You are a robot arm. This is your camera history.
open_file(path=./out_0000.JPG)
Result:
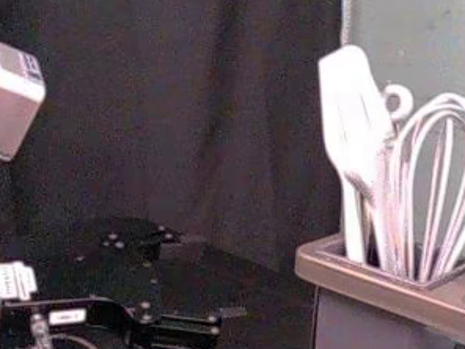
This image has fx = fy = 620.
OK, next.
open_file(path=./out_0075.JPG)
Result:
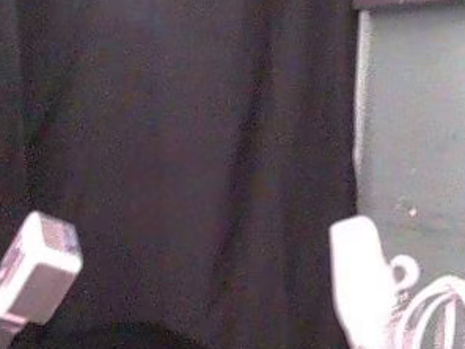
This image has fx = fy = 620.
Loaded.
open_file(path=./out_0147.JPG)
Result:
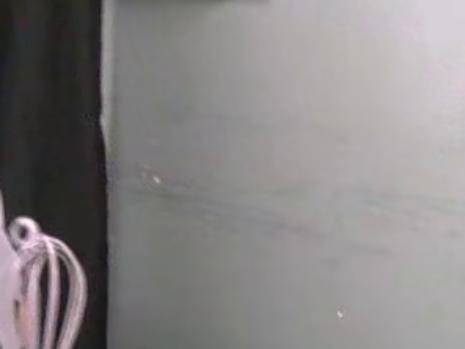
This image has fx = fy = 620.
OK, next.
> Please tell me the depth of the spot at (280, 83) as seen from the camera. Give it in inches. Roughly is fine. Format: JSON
{"result_in": 33}
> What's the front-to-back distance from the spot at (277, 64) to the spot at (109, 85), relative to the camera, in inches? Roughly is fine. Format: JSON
{"result_in": 6}
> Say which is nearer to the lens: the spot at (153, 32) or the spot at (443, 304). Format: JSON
{"result": "spot at (443, 304)"}
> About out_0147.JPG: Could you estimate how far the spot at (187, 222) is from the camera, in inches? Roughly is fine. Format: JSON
{"result_in": 37}
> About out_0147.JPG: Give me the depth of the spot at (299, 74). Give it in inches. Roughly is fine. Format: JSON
{"result_in": 33}
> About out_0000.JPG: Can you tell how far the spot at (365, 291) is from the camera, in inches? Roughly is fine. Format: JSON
{"result_in": 11}
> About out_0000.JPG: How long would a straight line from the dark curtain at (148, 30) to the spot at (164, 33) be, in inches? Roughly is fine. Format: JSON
{"result_in": 1}
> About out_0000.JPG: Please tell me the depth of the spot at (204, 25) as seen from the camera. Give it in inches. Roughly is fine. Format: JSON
{"result_in": 34}
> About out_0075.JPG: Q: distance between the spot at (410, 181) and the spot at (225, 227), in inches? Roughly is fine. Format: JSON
{"result_in": 11}
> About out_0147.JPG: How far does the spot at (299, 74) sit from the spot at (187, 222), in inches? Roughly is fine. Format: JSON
{"result_in": 11}
